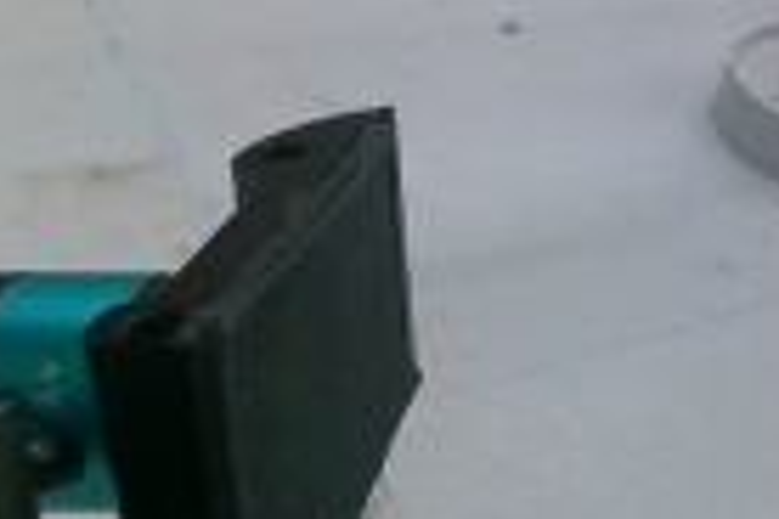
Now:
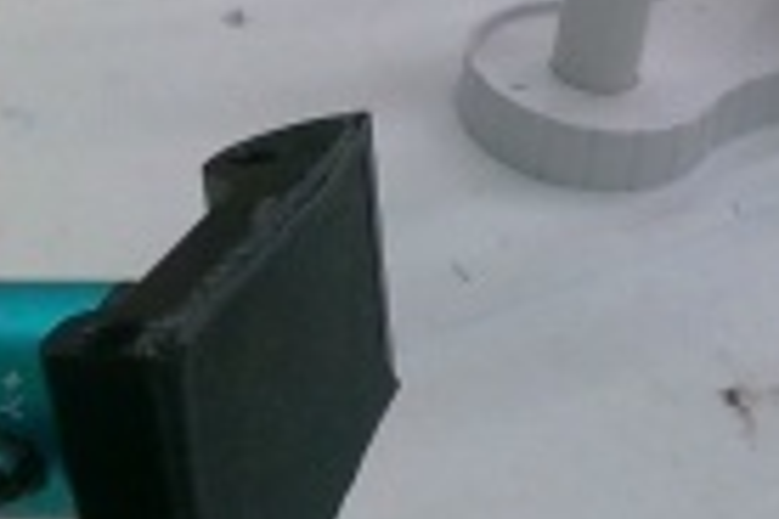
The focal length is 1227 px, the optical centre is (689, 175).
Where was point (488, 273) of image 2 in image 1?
[752, 269]
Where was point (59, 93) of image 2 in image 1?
[364, 86]
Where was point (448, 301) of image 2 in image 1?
[718, 291]
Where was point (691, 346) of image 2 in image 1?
out of view
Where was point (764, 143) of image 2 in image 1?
out of view
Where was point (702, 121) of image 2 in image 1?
out of view
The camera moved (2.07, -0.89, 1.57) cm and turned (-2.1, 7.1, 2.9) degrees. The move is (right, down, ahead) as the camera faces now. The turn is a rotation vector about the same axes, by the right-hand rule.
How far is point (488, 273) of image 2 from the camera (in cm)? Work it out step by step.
Match in image 1: (752, 269)
Lens distortion: small
Without the rotation = (752, 269) rotated by (2.1, -7.1, -2.9) degrees = (603, 224)
Parallax in x = 603 - 488 = 115 px
Pixels from centre = 603 - 689 = -86 px
Depth = (focal length * move right - pixels from centre * move ahead) / parallax = (1227 * 2.07 - (-86) * 1.57) / 115 = (2539.89 - (-135.02)) / 115 = 2674.91 / 115 = 23.3 cm
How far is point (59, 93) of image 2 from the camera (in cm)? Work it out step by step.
Match in image 1: (364, 86)
Lens distortion: small
Without the rotation = (364, 86) rotated by (2.1, -7.1, -2.9) degrees = (188, 57)
Parallax in x = 188 - 59 = 129 px
Pixels from centre = 188 - 689 = -501 px
Depth = (focal length * move right - pixels from centre * move ahead) / parallax = (1227 * 2.07 - (-501) * 1.57) / 129 = (2539.89 - (-786.57)) / 129 = 3326.46 / 129 = 25.8 cm
